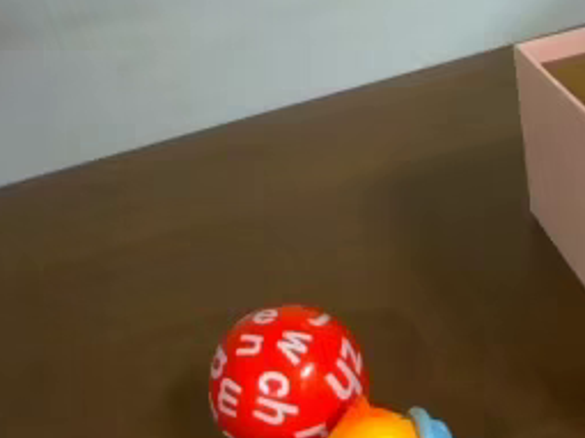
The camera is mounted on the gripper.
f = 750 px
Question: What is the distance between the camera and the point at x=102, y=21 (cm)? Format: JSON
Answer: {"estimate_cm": 58.9}

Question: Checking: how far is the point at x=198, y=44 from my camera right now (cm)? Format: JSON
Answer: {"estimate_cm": 60.7}

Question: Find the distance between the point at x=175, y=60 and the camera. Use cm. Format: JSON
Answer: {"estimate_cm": 61.2}

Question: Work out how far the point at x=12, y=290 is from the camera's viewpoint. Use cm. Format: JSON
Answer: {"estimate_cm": 50.1}

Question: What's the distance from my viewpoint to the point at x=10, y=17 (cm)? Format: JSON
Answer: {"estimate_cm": 58.0}

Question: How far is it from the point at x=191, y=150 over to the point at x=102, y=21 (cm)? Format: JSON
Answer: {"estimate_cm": 12.3}

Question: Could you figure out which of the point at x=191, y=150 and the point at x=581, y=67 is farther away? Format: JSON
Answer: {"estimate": "point at x=191, y=150"}

